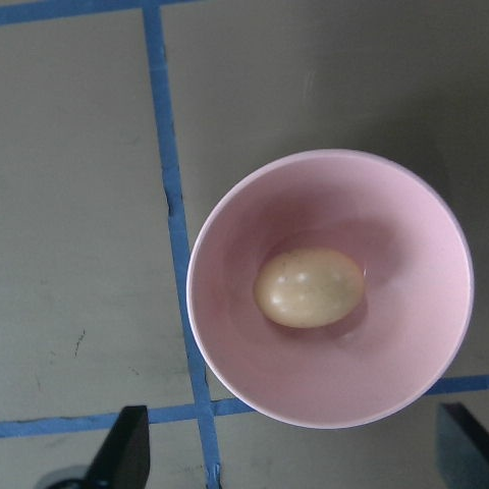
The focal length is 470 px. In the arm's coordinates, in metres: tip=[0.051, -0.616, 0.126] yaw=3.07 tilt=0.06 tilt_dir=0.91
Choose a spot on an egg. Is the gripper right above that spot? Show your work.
Egg: pixel (307, 287)
Where the gripper would land: (281, 328)
Offset right in the image ≈ 0.013 m
Offset up in the image ≈ 0.023 m
Image right, in the arm's axes = (cos(yaw), sin(yaw)) = (cos(3.07), sin(3.07)) = (-0.997, 0.072)
Image up, in the arm's axes = (-sin(yaw), cos(yaw)) = (-0.072, -0.997)
Move = offset right * image right + offset up * image up = 0.013 * (-0.997, 0.072) + 0.023 * (-0.072, -0.997) = (-0.015, -0.022) m
Goal = tip + move = (0.051, -0.616) + (-0.015, -0.022) = (0.036, -0.638) m
Length of the move = sqrt((-0.015)^2 + (-0.022)^2) = 0.027 m
Lined up (within 0.02 m)? 0.027 >= 0.02, so no
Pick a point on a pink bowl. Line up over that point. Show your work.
Pink bowl: pixel (343, 374)
Where the gripper would land: (281, 328)
Offset right in the image ≈ 0.034 m
Offset up in the image ≈ -0.028 m
Image right, in the arm's axes = (cos(yaw), sin(yaw)) = (cos(3.07), sin(3.07)) = (-0.997, 0.072)
Image up, in the arm's axes = (-sin(yaw), cos(yaw)) = (-0.072, -0.997)
Move = offset right * image right + offset up * image up = 0.034 * (-0.997, 0.072) + (-0.028) * (-0.072, -0.997) = (-0.032, 0.030) m
Goal = tip + move = (0.051, -0.616) + (-0.032, 0.030) = (0.019, -0.586) m
Length of the move = sqrt((-0.032)^2 + 0.030^2) = 0.044 m
Lined up already (within 0.02 m)? 0.044 >= 0.02, so no
